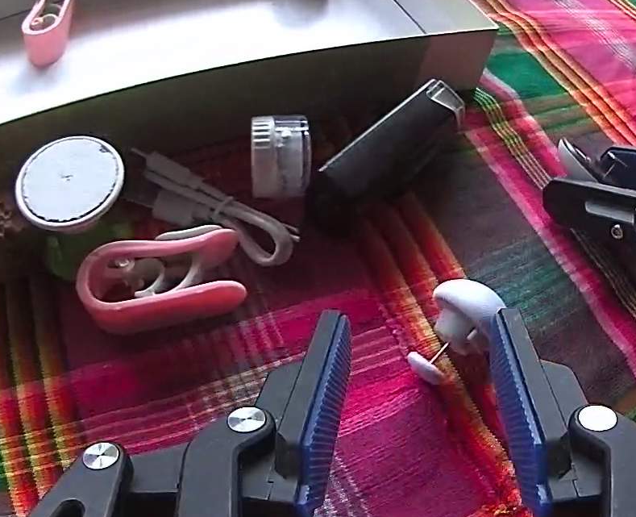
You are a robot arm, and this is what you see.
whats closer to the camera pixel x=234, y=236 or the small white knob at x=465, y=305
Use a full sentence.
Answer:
Of pixel x=234, y=236 and the small white knob at x=465, y=305, the lower depth value goes to the small white knob at x=465, y=305.
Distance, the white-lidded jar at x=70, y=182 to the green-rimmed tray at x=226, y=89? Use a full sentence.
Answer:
Measured in 3D, the distance from the white-lidded jar at x=70, y=182 to the green-rimmed tray at x=226, y=89 is 6.2 centimetres.
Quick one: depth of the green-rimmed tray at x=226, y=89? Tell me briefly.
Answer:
The green-rimmed tray at x=226, y=89 sits 16.0 centimetres from the camera.
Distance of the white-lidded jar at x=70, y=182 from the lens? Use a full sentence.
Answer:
The distance from the camera to the white-lidded jar at x=70, y=182 is 12.8 centimetres.
